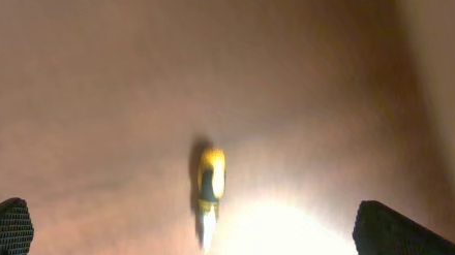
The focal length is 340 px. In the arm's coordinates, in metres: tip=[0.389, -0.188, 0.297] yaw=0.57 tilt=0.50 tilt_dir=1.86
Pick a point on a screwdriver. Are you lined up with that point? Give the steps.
Screwdriver: at (212, 160)
Going straight down, the gripper lands at: (154, 136)
Offset right in the image ≈ 0.064 m
Offset up in the image ≈ -0.024 m
Image right, in the arm's axes = (cos(yaw), sin(yaw)) = (cos(0.57), sin(0.57)) = (0.842, 0.540)
Image up, in the arm's axes = (-sin(yaw), cos(yaw)) = (-0.540, 0.842)
Move = offset right * image right + offset up * image up = 0.064 * (0.842, 0.540) + (-0.024) * (-0.540, 0.842) = (0.067, 0.014) m
Target = tip + move = (0.389, -0.188) + (0.067, 0.014) = (0.456, -0.174) m
Distance to move = sqrt(0.067^2 + 0.014^2) = 0.068 m
Lined up (within 0.02 m)? 0.068 >= 0.02, so no
